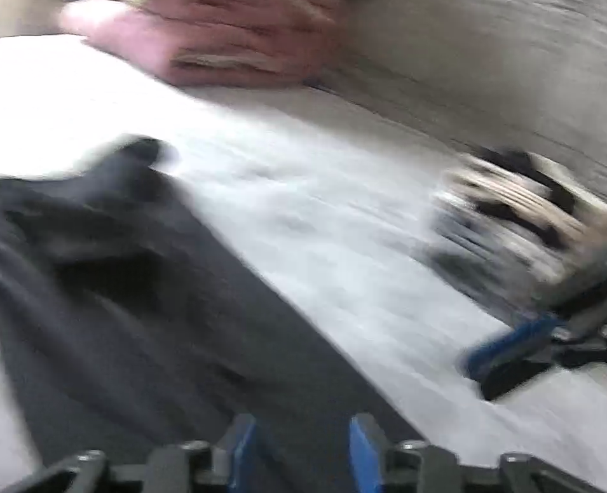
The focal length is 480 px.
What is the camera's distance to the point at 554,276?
45.0cm

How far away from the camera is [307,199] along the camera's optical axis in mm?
562

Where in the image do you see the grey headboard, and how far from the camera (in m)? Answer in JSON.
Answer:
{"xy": [562, 18], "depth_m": 0.846}

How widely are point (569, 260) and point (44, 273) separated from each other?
48.4cm

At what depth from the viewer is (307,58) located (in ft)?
3.750

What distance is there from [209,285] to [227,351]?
72 mm

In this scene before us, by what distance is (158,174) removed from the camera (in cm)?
46.2

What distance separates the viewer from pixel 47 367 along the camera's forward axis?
0.237 m

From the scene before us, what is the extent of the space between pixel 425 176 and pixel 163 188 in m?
0.470

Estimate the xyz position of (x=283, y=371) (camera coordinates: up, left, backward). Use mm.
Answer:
(-79, 13, -296)

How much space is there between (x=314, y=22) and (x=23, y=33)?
1.594 metres

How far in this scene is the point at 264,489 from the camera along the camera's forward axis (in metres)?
0.217

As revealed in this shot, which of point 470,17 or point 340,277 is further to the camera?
point 470,17

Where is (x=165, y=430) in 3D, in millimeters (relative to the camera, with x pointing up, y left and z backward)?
(-95, 73, -229)

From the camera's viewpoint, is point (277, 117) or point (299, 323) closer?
point (299, 323)

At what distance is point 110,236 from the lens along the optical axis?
0.341 meters

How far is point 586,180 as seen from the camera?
81.9 centimetres

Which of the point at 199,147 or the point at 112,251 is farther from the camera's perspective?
the point at 199,147
